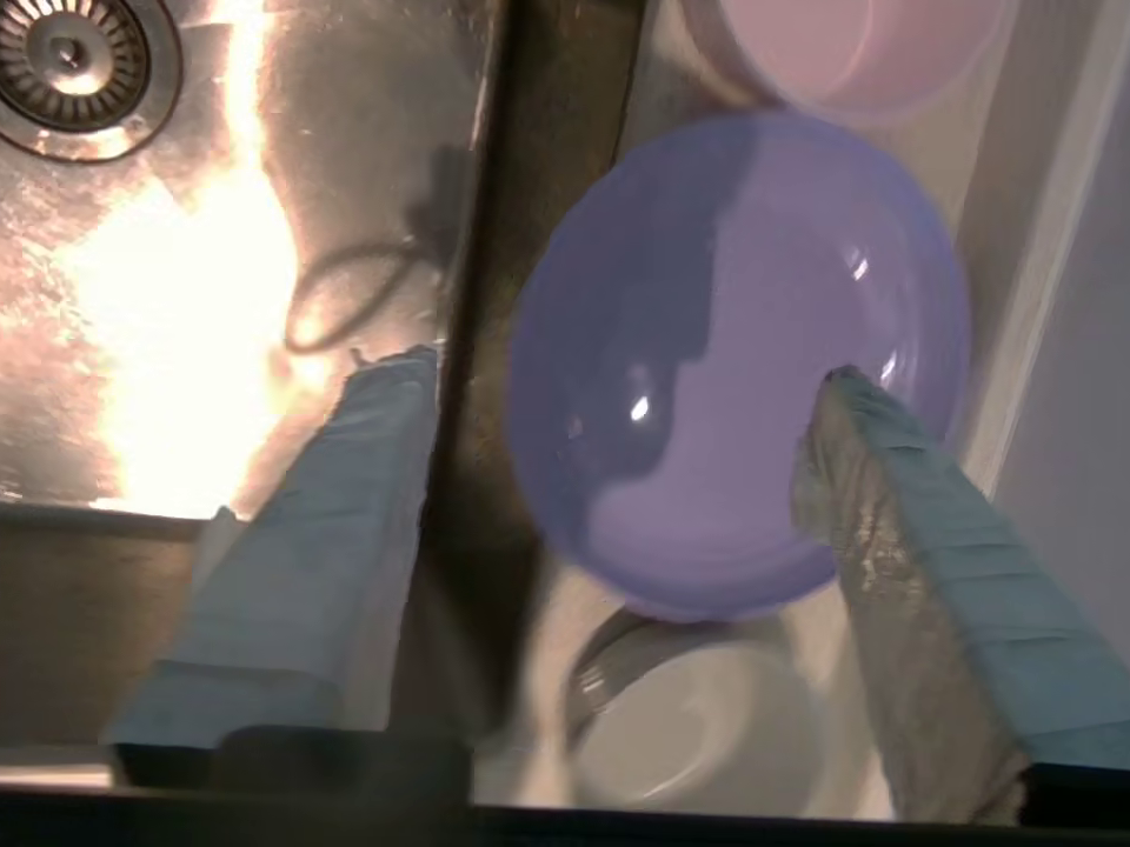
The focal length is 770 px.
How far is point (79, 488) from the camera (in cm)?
49.4
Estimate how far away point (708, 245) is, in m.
0.310
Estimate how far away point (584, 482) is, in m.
0.315
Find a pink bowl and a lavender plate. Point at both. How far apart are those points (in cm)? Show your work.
Pink bowl: pixel (844, 46), depth ≈ 31.2 cm
Lavender plate: pixel (739, 352), depth ≈ 32.9 cm
Gap across the image ≈ 13.0 cm
Depth gap = 32.9 − 31.2 = 1.7 cm
Straight-line distance = √(gap across the image² + depth gap²) = √(13.0² + 1.7²) = 13.1 cm
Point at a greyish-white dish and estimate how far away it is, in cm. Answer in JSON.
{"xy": [691, 731], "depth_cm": 37.3}
